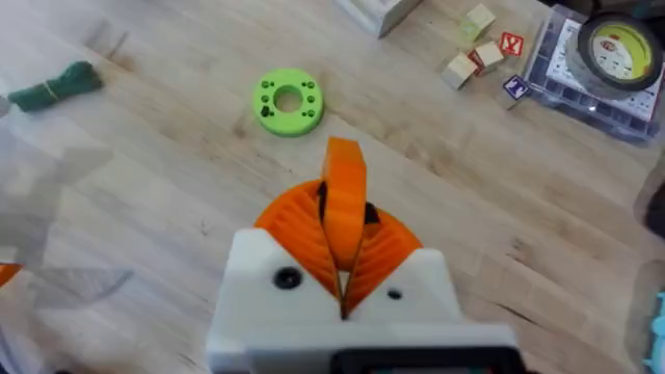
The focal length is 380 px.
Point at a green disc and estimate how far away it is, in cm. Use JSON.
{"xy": [287, 124], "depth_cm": 47.0}
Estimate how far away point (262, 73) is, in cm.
50.3
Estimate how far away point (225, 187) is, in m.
0.467
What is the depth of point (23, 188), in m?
0.449
